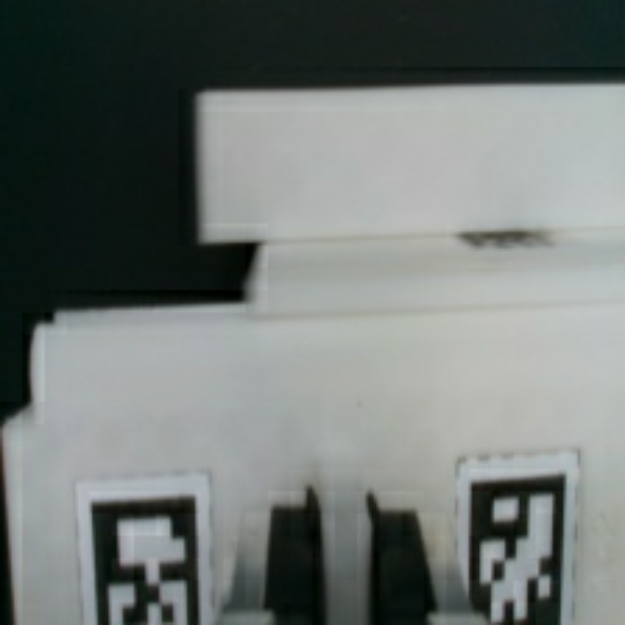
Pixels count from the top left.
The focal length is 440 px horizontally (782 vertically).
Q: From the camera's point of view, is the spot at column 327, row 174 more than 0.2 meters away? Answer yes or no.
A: no
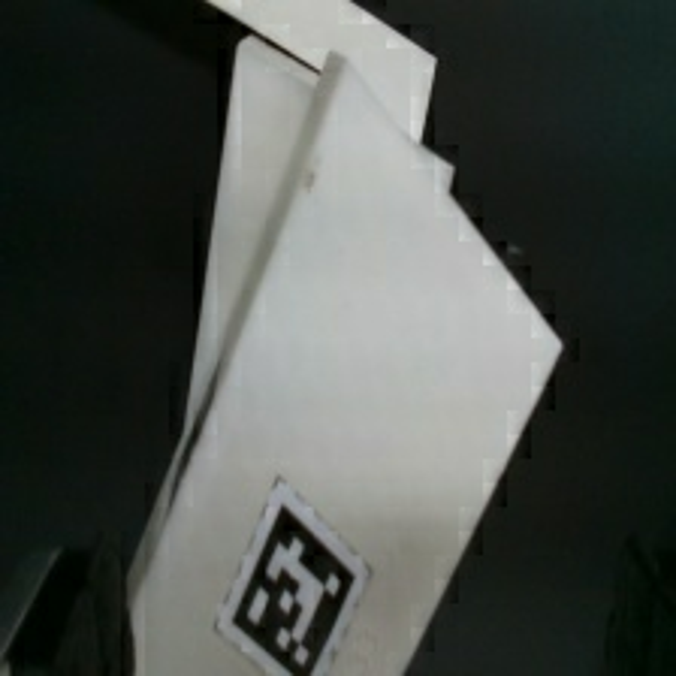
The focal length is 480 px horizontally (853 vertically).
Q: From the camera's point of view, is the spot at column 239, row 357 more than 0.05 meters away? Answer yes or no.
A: yes
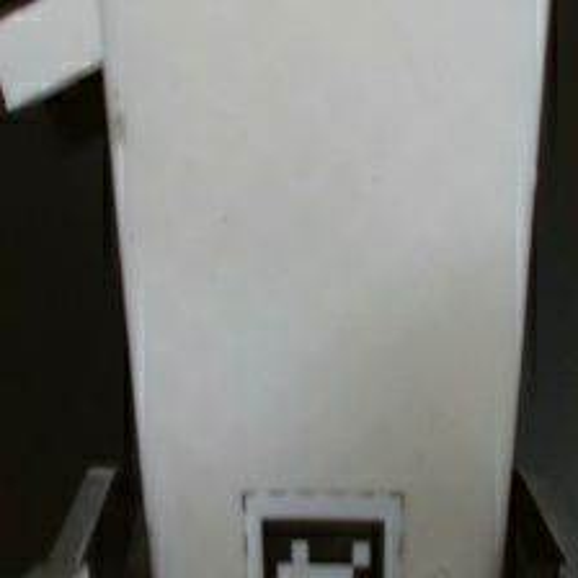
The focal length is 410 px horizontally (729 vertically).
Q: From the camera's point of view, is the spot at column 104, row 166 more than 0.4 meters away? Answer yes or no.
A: no
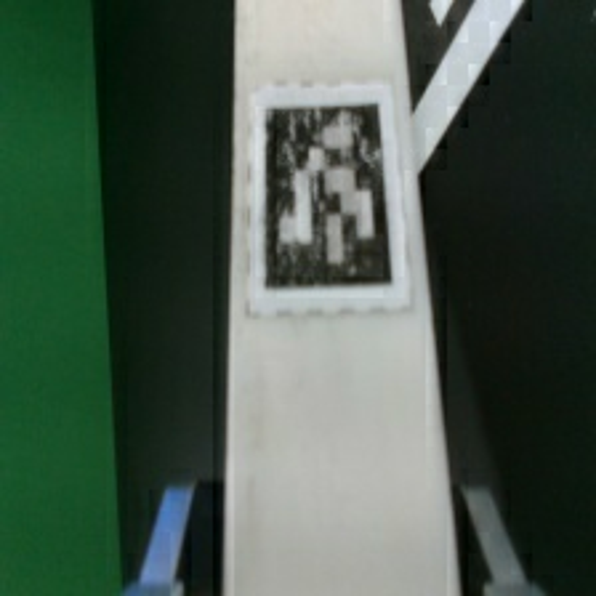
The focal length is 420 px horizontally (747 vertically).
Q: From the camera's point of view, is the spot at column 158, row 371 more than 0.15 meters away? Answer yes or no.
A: yes
